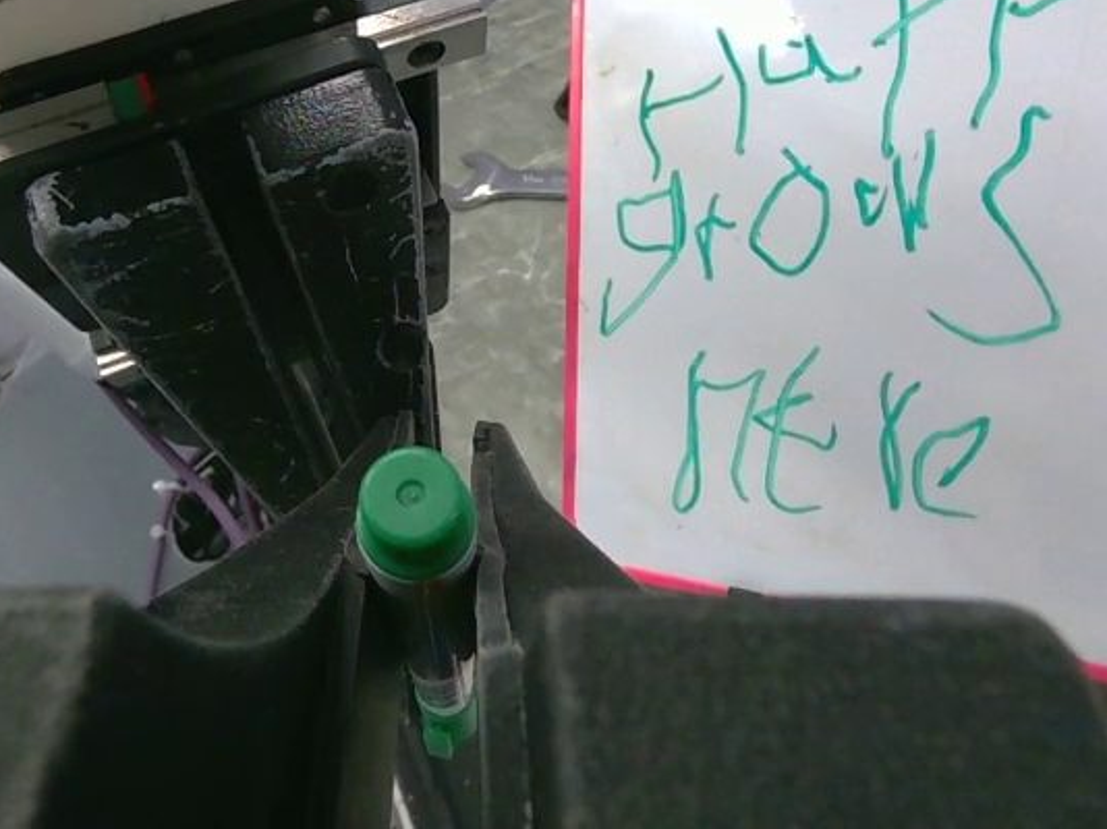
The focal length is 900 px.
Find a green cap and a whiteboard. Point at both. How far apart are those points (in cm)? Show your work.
Green cap: pixel (415, 506), depth ~ 9.7 cm
Whiteboard: pixel (954, 299), depth ~ 31.4 cm
Gap across the image ~ 17.6 cm
Depth gap = 31.4 - 9.7 = 21.7 cm
Distance = sqrt(gap across the image**2 + depth gap**2) = sqrt(17.6**2 + 21.7**2) = 27.9 cm
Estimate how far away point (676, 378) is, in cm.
37.4
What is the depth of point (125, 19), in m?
0.119
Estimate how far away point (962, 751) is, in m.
0.030
